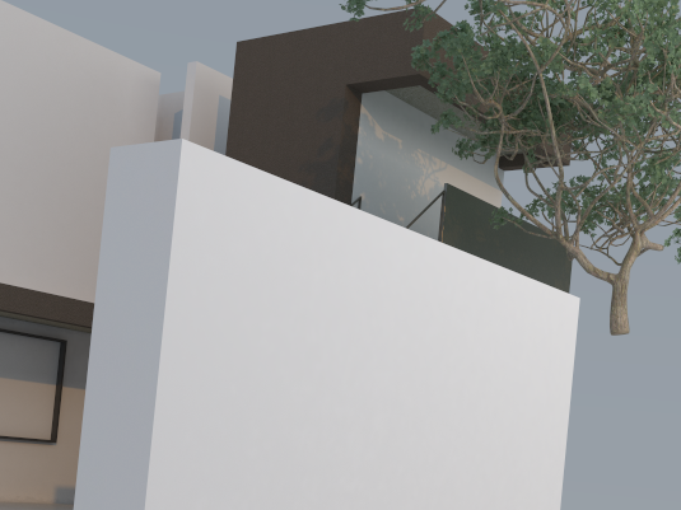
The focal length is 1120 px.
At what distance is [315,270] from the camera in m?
6.02

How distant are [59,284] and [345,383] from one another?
8.67m

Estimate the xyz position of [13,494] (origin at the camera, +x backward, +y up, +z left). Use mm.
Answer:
(-13388, -2869, 3950)

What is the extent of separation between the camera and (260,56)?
548 inches

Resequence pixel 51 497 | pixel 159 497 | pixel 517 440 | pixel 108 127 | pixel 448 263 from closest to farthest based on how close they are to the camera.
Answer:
pixel 159 497
pixel 448 263
pixel 517 440
pixel 51 497
pixel 108 127

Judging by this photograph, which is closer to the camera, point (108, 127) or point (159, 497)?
point (159, 497)

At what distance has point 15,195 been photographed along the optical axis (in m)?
13.7

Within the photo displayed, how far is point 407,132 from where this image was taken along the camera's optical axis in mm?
13971

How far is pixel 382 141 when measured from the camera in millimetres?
13545

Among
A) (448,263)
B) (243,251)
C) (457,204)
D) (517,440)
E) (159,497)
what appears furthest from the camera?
(457,204)

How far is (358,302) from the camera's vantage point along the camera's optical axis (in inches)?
249

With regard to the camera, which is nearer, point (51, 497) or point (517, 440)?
point (517, 440)

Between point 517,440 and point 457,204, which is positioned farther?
point 457,204

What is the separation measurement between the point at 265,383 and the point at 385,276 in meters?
1.18

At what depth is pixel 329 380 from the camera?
608 cm

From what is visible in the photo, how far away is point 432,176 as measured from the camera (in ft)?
47.2

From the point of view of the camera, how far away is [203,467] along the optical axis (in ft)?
17.4

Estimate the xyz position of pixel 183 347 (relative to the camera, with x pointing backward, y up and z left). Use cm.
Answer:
(-523, -43, 73)

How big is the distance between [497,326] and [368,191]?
19.4 ft

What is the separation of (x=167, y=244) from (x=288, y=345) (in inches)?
37.1

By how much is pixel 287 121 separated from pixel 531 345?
246 inches

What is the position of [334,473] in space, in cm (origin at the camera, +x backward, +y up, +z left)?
(-609, -120, 4)

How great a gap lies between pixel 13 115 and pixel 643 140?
295 inches
